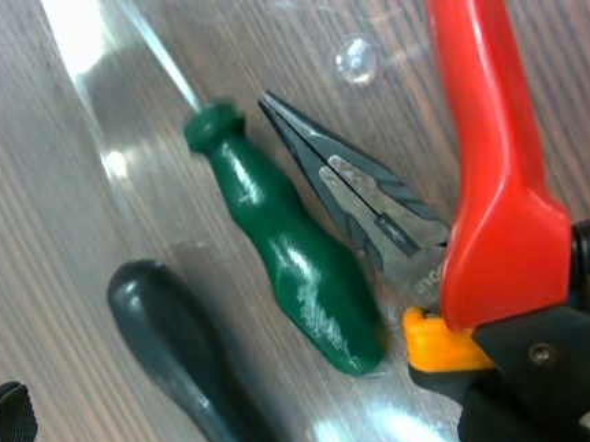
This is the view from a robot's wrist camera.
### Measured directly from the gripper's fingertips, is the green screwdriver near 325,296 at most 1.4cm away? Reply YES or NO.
NO

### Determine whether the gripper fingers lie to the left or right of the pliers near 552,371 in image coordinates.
left

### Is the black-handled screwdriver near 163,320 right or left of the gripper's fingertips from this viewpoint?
left

